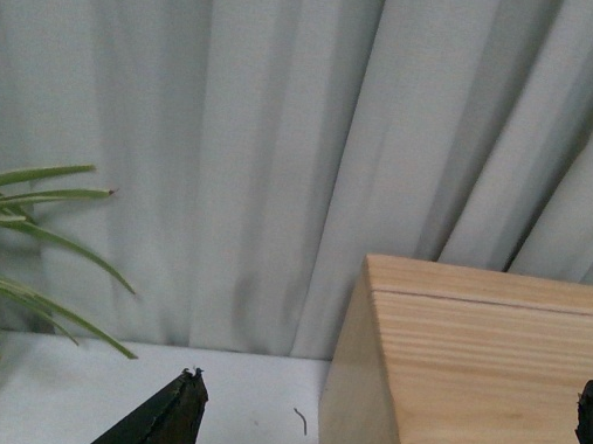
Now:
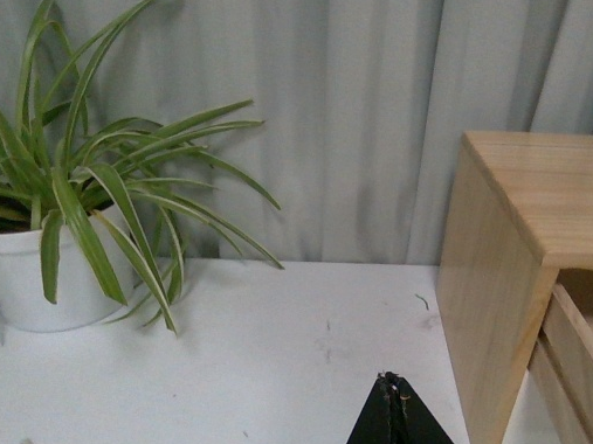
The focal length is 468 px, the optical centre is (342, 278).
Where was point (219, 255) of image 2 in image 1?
[53, 330]
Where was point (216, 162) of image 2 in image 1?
[44, 235]
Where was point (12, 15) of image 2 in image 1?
out of view
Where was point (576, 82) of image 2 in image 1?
[504, 205]
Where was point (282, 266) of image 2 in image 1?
[134, 355]
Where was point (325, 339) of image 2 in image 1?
out of view
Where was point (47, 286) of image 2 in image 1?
out of view
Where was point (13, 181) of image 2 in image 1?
out of view
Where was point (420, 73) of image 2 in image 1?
[323, 166]
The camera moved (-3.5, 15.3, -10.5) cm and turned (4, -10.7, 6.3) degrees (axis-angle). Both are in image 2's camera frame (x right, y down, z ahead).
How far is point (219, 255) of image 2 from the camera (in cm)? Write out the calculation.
Match in image 1: (53, 330)
Lens distortion: small
Corrected for the turn = (53, 330) rotated by (-4, 10.7, -6.3) degrees = (168, 382)
Shift in y = 382 - 255 = 127 px
Pixels from centre = 382 - 278 = 104 px
Depth = (focal length * move down - pixels from centre * move ahead) / shift = (468 * 15.3 - 104 * (-10.5)) / 127 = (7160.4 - (-1092)) / 127 = 8252.4 / 127 = 65.0 cm
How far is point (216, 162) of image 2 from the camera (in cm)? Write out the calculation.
Match in image 1: (44, 235)
Lens distortion: small
Corrected for the turn = (44, 235) rotated by (-4, 10.7, -6.3) degrees = (154, 296)
Shift in y = 296 - 162 = 134 px
Pixels from centre = 296 - 278 = 18 px
Depth = (focal length * move down - pixels from centre * move ahead) / shift = (468 * 15.3 - 18 * (-10.5)) / 134 = (7160.4 - (-189)) / 134 = 7349.4 / 134 = 54.8 cm
